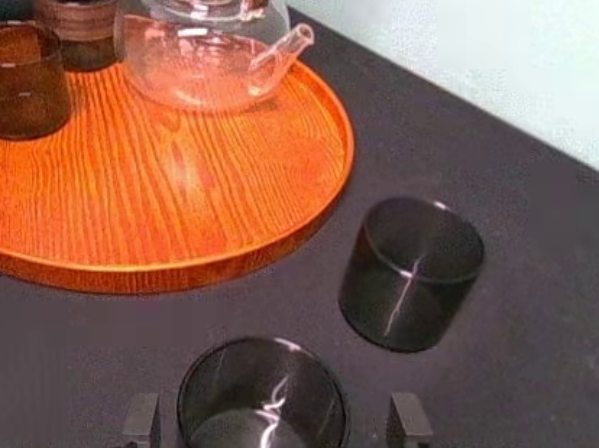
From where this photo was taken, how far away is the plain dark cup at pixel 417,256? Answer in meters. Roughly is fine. 0.34
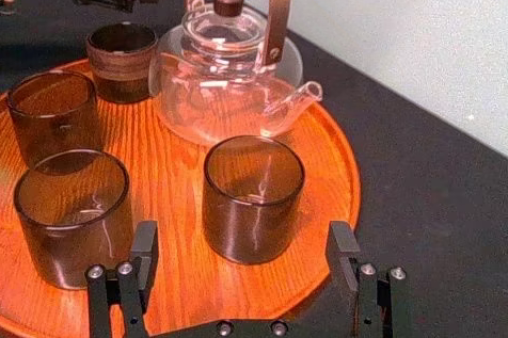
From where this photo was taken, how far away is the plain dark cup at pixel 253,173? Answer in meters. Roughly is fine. 0.31
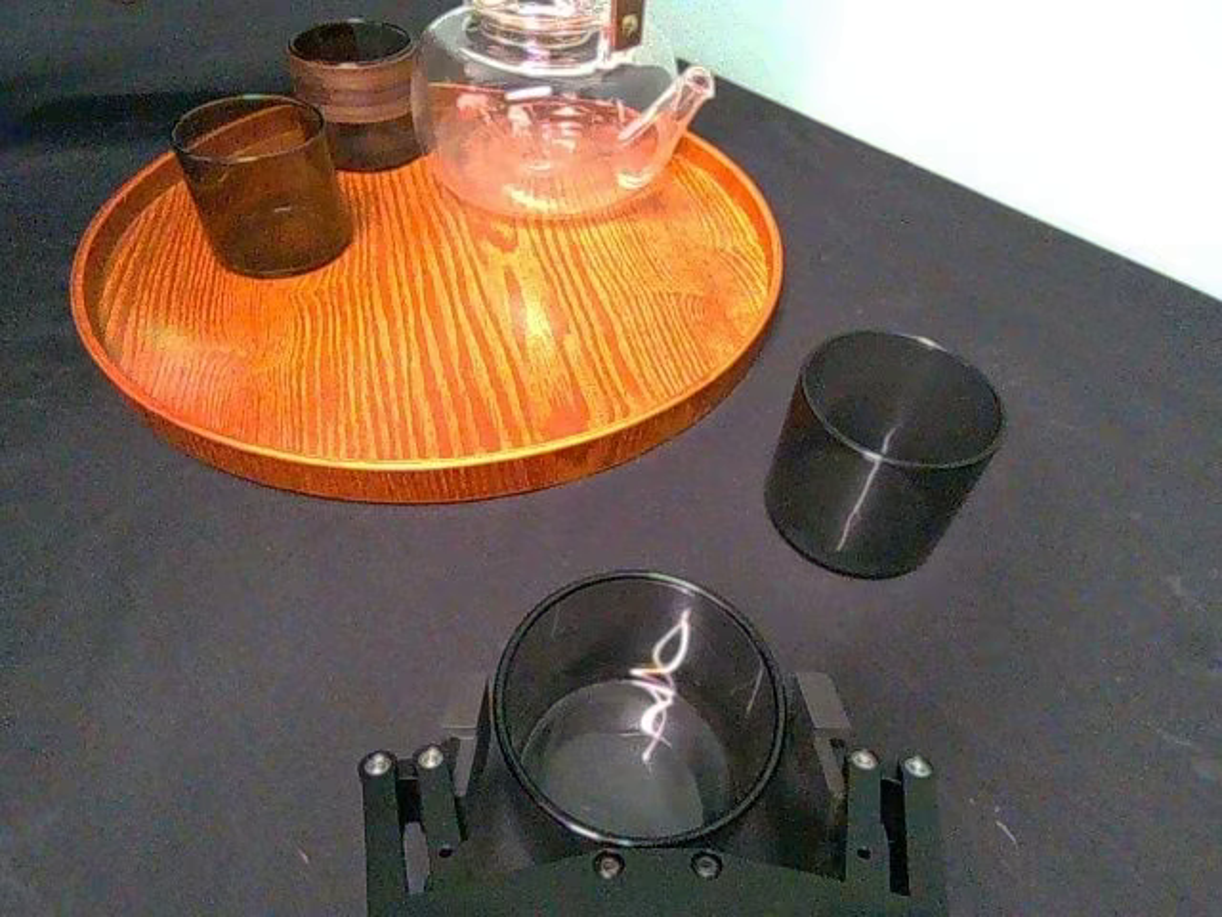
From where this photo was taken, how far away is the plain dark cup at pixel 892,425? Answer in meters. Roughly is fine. 0.28
